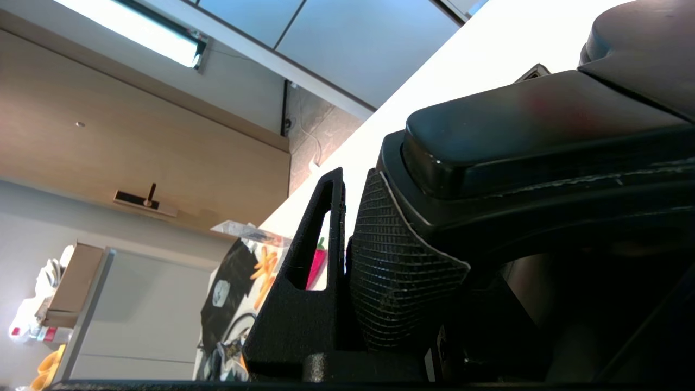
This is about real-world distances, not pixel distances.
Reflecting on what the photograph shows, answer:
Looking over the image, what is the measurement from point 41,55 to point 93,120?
584 millimetres

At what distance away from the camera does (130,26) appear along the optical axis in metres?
3.17

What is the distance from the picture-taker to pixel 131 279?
1863 millimetres

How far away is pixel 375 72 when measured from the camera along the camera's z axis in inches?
76.15

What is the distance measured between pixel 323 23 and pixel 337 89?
0.40 metres

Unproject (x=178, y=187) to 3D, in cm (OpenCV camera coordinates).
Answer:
(-120.5, -9.1, 248.0)

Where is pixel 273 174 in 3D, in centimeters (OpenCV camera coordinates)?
(-65.2, -22.7, 308.1)

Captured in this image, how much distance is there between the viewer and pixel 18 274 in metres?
1.78

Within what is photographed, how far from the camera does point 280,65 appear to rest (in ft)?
6.04

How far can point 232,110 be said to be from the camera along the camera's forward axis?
336.2 centimetres

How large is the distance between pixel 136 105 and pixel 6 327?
162.3 centimetres

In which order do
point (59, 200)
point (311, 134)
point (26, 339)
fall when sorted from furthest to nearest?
point (311, 134), point (59, 200), point (26, 339)

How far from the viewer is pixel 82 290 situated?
166.5 cm

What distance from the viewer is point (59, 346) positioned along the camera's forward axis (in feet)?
5.25

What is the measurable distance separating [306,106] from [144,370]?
246.2 cm

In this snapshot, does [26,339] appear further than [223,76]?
No

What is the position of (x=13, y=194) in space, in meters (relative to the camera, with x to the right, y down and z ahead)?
(-1.869, -0.035, 1.936)

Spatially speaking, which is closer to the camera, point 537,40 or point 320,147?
point 537,40

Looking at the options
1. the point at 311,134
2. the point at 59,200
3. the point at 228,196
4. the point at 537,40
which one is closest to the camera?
the point at 537,40

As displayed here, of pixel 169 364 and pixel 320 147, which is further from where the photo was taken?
pixel 320 147

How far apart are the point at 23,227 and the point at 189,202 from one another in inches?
34.88

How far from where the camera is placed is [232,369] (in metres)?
0.73

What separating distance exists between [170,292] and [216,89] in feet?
7.02
